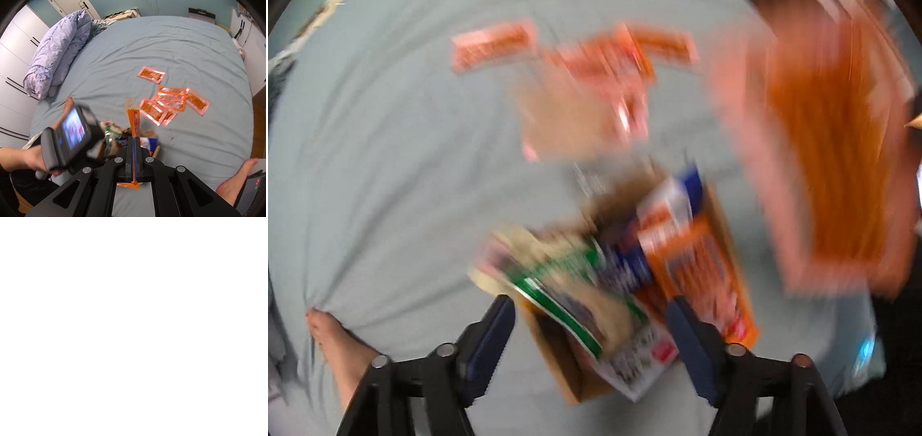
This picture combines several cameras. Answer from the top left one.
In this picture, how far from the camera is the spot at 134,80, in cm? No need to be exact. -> 46
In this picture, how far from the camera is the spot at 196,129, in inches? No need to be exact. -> 13
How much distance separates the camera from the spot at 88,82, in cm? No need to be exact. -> 56
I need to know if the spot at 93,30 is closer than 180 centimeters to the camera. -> yes
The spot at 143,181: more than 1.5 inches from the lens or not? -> yes
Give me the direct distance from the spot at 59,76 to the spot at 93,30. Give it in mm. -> 647
